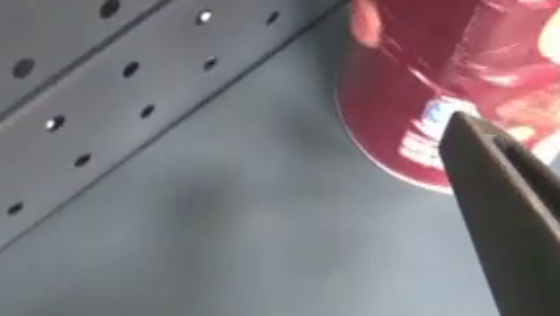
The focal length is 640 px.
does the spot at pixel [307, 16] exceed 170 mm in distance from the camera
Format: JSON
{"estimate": true}

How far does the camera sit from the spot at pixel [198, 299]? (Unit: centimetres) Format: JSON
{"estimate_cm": 19.0}

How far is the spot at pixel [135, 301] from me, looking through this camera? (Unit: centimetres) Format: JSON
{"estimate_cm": 18.9}

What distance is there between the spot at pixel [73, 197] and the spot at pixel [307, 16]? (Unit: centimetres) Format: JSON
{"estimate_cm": 9.8}

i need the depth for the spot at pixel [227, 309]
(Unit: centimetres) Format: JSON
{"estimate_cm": 18.9}

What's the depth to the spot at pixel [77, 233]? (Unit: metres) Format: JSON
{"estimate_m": 0.197}

